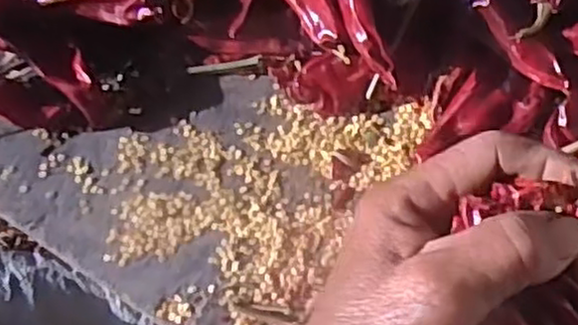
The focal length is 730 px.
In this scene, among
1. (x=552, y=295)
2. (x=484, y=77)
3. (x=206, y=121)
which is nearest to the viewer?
(x=552, y=295)

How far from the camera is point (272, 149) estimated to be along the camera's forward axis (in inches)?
15.78

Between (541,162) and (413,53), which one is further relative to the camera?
(413,53)

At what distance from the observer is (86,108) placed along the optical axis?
409mm

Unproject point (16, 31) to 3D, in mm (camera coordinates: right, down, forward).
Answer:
(-148, -73, 428)

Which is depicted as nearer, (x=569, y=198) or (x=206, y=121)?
(x=569, y=198)

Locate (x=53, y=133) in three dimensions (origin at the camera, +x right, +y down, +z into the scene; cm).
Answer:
(-12.5, -1.7, 42.2)

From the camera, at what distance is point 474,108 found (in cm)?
36.5

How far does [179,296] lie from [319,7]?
15.8cm

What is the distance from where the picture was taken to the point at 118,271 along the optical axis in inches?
15.04

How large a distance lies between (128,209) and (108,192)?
0.050 ft

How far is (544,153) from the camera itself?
0.790ft

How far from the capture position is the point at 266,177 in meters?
0.394

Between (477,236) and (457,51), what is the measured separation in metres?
0.173

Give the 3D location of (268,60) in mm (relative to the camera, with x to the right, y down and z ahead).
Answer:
(-11, -59, 420)

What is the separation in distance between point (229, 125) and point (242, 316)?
10.6 centimetres

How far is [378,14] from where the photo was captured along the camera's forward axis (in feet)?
1.185

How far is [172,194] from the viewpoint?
0.397 m

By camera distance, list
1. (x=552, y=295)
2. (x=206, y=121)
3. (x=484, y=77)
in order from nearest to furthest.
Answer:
(x=552, y=295)
(x=484, y=77)
(x=206, y=121)

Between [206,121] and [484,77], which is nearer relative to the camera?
[484,77]

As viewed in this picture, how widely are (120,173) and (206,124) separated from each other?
0.165ft

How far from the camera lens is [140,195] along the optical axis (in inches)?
15.70
